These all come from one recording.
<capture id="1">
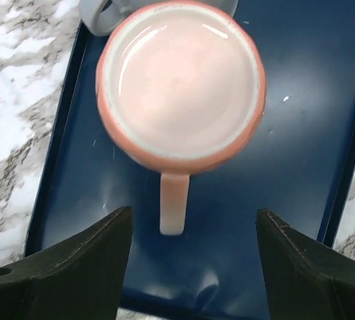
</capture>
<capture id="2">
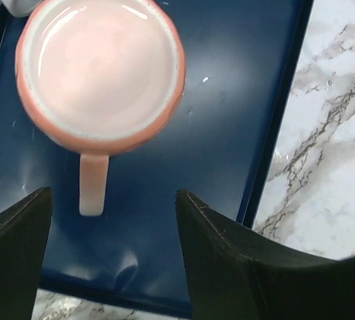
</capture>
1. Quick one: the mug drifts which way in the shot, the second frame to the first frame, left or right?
Right.
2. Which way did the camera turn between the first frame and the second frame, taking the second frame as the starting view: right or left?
Left.
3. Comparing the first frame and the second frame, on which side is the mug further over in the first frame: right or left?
Right.
